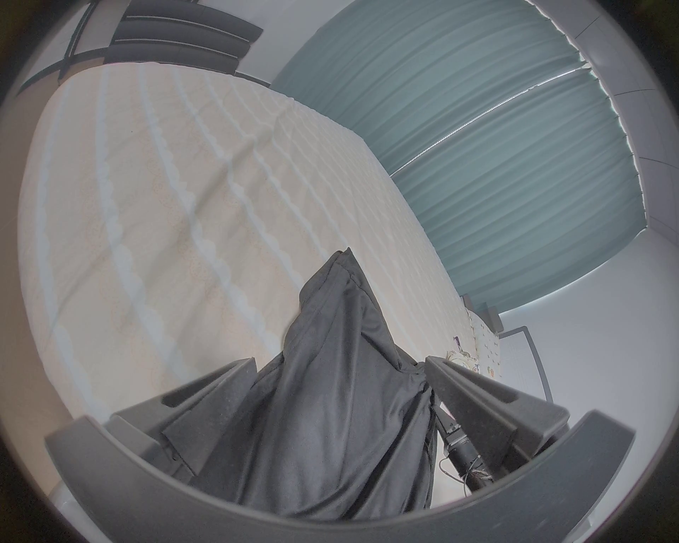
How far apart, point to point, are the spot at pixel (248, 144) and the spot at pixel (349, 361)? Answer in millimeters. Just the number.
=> 361
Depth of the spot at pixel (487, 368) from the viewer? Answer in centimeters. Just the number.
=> 80.4
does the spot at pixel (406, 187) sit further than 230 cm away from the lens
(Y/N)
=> N
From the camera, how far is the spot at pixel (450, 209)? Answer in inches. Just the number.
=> 52.0
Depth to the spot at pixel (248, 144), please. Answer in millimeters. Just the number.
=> 245
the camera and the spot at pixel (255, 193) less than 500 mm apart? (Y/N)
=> Y
